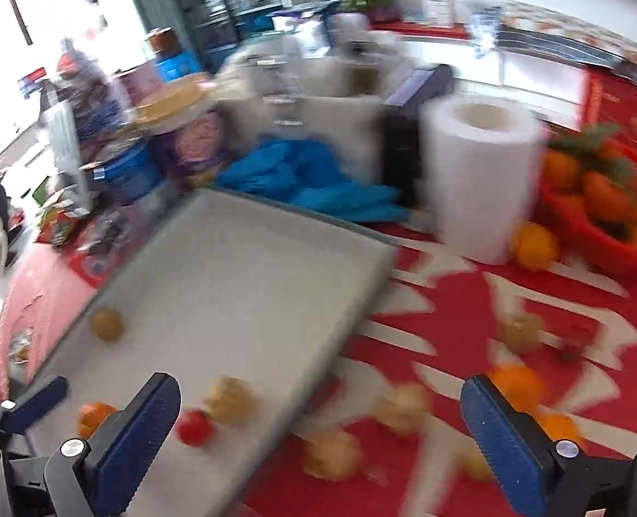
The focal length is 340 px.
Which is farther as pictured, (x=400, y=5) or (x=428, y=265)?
(x=400, y=5)

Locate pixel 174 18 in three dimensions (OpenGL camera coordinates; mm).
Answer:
(-983, 1680, -1769)

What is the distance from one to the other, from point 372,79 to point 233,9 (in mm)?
2159

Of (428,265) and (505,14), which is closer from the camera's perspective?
(428,265)

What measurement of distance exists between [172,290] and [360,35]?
259 mm

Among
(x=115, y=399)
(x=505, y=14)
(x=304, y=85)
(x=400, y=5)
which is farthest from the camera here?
(x=400, y=5)

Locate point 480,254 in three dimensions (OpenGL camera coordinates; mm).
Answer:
(119, 4, -230)

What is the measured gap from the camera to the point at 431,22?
4.234 feet

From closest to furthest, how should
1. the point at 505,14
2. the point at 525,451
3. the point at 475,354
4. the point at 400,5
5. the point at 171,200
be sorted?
the point at 525,451, the point at 475,354, the point at 171,200, the point at 505,14, the point at 400,5

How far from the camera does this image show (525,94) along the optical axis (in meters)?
1.18

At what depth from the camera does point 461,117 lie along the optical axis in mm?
196

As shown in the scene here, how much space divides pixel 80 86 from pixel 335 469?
0.48m

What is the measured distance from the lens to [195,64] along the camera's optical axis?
6.523 ft

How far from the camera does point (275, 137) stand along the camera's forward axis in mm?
295

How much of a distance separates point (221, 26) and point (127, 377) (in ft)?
7.84

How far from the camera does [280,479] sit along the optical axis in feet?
0.53

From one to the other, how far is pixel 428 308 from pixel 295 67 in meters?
0.21

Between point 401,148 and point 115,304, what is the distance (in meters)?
0.28

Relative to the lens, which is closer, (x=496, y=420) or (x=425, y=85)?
(x=496, y=420)

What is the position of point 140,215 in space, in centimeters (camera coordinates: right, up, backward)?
(-17.0, 4.3, -29.3)

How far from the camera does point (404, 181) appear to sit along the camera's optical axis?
262mm

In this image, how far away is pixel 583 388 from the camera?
0.15 m

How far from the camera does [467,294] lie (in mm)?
219
